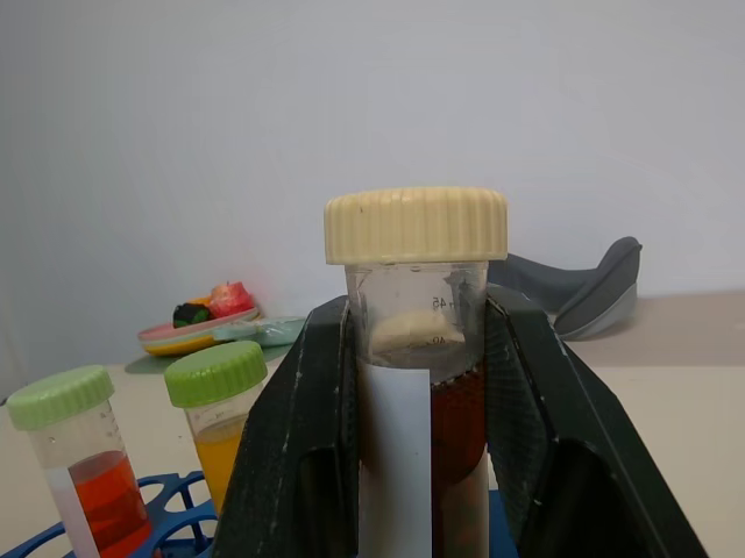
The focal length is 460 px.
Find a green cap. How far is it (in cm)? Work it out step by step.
Pixel: (218, 372)
Edges: (168, 387), (263, 360)
Apparent size = √((263 − 168)² + (387 − 360)²) = 99 px
Real size ≈ 3.2 cm
Distance from the camera = focal length × real size / apparent size = 460 × 3.2 / 99 = 14.9 cm
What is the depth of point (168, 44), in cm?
76.5
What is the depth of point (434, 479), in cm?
7.6
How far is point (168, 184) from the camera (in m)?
0.818
